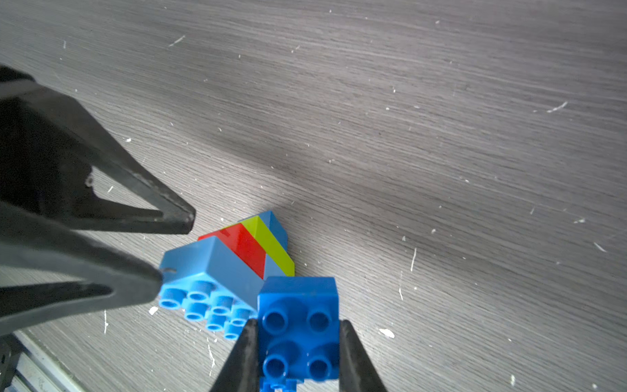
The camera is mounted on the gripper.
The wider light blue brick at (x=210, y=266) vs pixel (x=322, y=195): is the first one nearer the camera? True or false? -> True
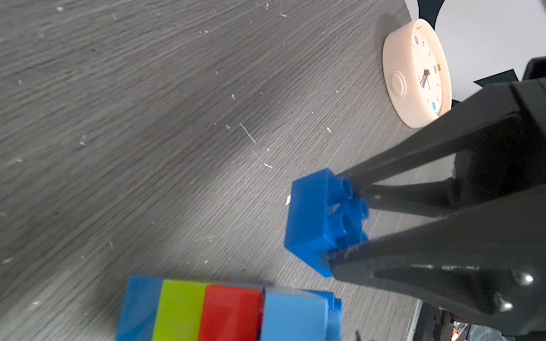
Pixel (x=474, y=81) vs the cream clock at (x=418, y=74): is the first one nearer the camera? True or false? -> False
